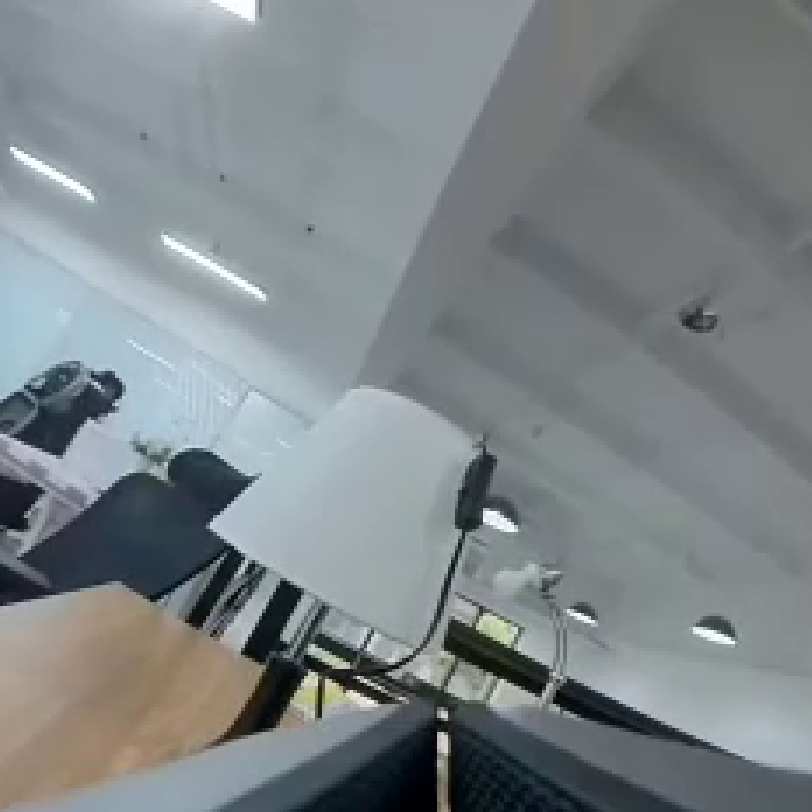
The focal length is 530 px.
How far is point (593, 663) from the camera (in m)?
6.098
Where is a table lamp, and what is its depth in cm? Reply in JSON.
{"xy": [365, 530], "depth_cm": 36.9}
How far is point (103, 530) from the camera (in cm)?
114.9
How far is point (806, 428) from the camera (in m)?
3.488
